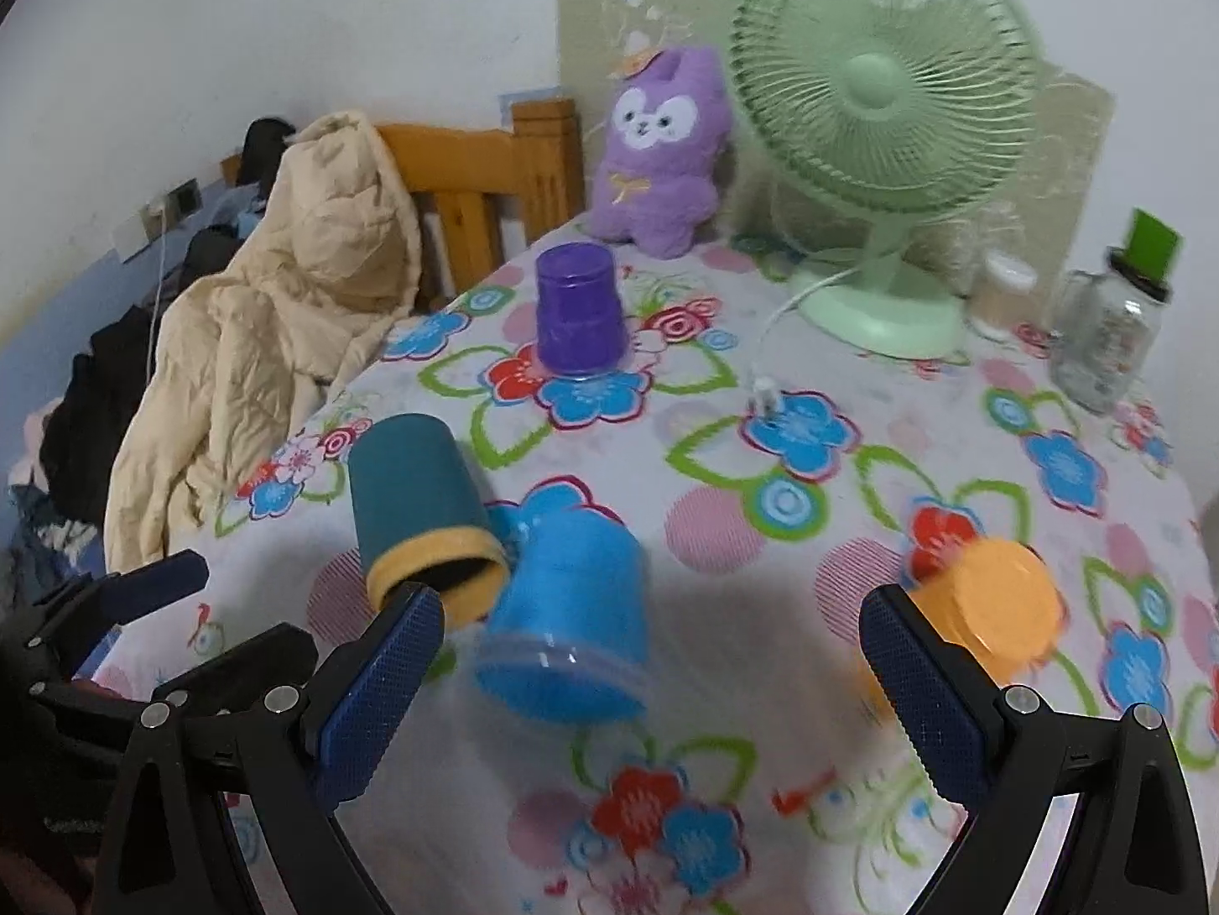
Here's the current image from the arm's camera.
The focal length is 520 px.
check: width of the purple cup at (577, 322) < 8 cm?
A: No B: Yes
B
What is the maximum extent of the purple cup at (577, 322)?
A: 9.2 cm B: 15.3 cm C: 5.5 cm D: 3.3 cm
A
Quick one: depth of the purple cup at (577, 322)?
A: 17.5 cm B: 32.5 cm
B
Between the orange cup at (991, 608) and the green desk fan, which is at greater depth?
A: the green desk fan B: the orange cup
A
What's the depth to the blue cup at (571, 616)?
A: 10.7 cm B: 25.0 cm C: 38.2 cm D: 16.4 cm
D
